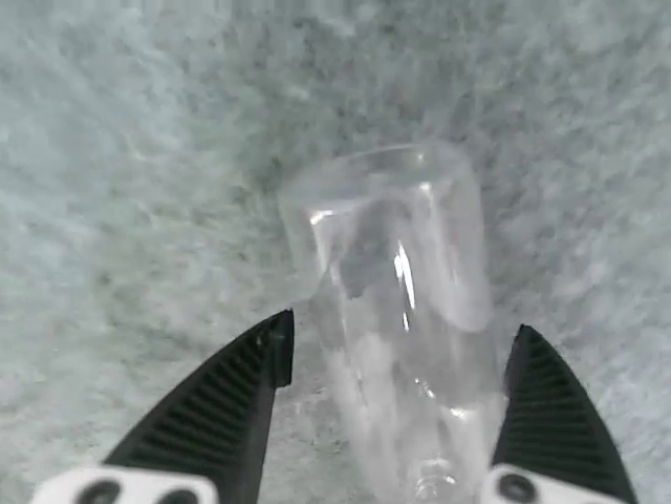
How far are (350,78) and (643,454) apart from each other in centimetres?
15.4

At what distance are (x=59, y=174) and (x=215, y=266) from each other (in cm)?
4.9

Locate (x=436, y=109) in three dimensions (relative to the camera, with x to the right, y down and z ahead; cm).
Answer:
(2.3, -3.6, 11.8)

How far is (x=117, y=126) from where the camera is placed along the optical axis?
124 mm

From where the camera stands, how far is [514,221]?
0.422ft

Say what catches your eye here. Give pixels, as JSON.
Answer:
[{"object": "clear bottle", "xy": [388, 264]}]

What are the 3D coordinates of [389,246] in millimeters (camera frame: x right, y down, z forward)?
(12, -2, 124)

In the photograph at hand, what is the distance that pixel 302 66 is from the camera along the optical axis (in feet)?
0.380

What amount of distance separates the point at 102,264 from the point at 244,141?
58mm

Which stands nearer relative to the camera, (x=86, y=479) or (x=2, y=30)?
(x=86, y=479)

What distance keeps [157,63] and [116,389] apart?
0.105m

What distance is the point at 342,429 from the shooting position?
16.0 centimetres

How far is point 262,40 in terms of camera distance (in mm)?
114

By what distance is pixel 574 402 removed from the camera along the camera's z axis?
0.312 feet

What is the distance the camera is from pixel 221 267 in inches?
5.46

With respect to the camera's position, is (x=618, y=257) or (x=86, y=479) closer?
(x=86, y=479)

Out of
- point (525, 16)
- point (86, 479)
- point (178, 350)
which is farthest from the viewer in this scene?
point (178, 350)

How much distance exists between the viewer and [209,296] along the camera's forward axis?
0.143m
